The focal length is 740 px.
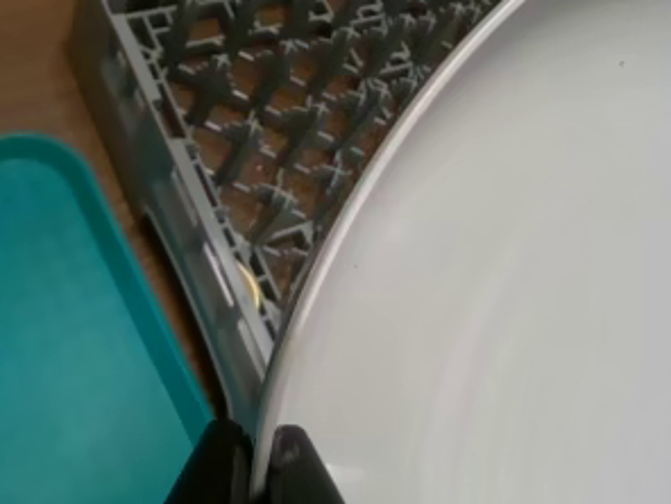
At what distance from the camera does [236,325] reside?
428 millimetres

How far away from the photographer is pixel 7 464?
1.395 feet

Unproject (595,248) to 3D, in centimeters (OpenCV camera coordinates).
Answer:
(4.4, -0.1, 13.1)

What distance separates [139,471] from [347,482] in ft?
1.217

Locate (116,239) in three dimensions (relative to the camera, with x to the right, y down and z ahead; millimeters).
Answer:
(-148, -8, 485)

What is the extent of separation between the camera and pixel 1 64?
0.517 metres

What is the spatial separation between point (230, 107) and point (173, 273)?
147mm

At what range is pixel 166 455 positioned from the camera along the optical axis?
461 millimetres

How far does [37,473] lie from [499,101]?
0.405 m

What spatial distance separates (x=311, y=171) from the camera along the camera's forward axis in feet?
1.853

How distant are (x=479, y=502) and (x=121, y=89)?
40.9 centimetres

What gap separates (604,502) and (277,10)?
549 mm

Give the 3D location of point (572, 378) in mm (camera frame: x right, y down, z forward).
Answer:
(41, 21, 135)

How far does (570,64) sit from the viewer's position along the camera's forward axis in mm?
117

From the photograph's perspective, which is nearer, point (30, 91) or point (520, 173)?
point (520, 173)

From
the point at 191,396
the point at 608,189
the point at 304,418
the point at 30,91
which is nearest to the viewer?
the point at 304,418

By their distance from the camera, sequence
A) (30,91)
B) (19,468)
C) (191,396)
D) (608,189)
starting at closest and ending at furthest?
(608,189) < (19,468) < (191,396) < (30,91)

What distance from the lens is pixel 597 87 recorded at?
0.399 feet

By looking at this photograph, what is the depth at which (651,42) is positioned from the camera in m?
0.123

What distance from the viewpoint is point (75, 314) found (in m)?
0.470

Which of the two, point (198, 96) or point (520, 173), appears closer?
point (520, 173)

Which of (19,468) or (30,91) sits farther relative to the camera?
(30,91)
